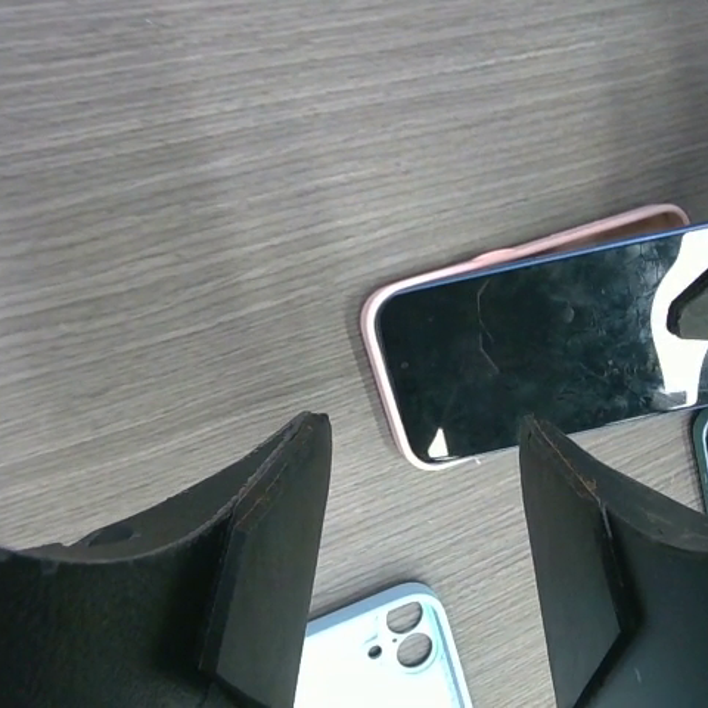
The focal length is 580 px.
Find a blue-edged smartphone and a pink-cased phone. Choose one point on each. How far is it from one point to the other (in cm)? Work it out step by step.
Blue-edged smartphone: at (561, 339), depth ≈ 23.5 cm
Pink-cased phone: at (657, 217), depth ≈ 25.6 cm
Offset in the image plane ≈ 7.3 cm
Depth offset = 25.6 - 23.5 = 2.1 cm
Distance = sqrt(offset in the image plane^2 + depth offset^2) = sqrt(7.3^2 + 2.1^2) = 7.6 cm
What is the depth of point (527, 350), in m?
0.232
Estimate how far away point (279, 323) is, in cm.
21.2
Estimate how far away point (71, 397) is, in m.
0.191
